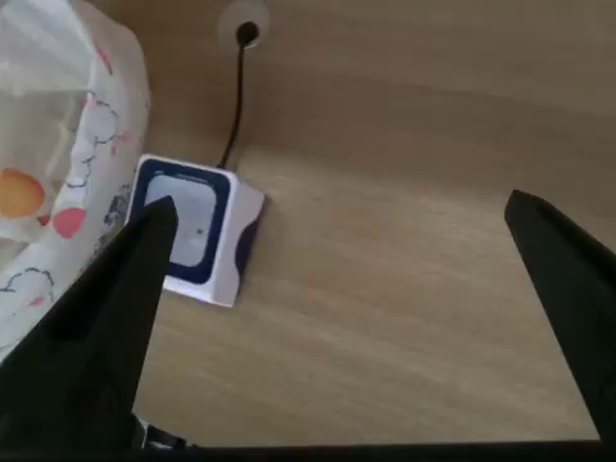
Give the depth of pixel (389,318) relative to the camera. 33.5 centimetres
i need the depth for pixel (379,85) 37.4 centimetres
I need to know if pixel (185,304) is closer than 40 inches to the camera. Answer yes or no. yes
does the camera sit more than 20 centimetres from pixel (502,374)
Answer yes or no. yes
